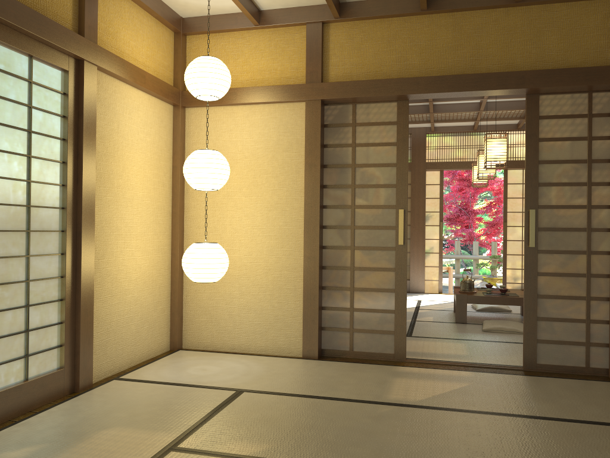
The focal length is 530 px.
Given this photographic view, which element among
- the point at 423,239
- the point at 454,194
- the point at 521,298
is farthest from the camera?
the point at 454,194

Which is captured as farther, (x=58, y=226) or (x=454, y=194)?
(x=454, y=194)

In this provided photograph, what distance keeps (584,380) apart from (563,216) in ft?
4.14

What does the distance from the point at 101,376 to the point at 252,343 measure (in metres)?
1.34

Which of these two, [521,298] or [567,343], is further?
[521,298]

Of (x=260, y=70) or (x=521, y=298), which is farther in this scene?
(x=521, y=298)

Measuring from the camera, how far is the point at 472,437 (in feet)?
9.26

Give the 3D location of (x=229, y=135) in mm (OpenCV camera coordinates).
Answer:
(-684, -846, 4796)

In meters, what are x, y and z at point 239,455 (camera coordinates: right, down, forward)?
(-0.32, 1.10, 2.56)

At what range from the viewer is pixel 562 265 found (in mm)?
4219

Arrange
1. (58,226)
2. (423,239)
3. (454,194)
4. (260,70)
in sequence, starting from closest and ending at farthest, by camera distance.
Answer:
1. (58,226)
2. (260,70)
3. (423,239)
4. (454,194)

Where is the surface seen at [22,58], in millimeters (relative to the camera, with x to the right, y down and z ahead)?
(-1666, -1005, 3121)

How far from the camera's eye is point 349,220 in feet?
15.2

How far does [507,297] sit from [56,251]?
496cm

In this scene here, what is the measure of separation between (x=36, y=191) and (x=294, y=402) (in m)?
2.07

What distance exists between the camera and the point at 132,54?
4.19 metres

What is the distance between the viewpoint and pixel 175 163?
4.82 meters

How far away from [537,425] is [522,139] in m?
7.17

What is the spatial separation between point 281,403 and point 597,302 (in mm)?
2637

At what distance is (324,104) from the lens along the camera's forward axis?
185 inches

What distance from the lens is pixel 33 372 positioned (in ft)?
10.6

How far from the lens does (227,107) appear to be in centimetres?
480

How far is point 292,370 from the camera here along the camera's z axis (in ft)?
13.6
